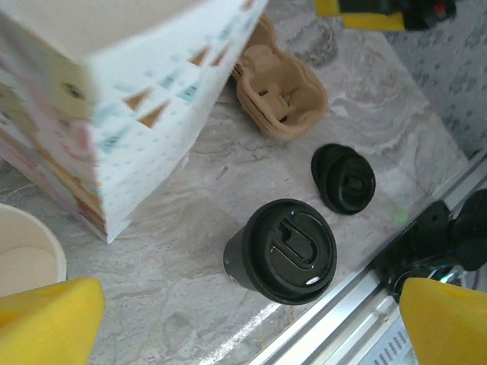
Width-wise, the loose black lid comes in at 8 centimetres.
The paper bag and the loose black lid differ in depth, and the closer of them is the paper bag.
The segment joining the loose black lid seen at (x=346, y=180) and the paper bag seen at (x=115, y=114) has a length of 35 centimetres.
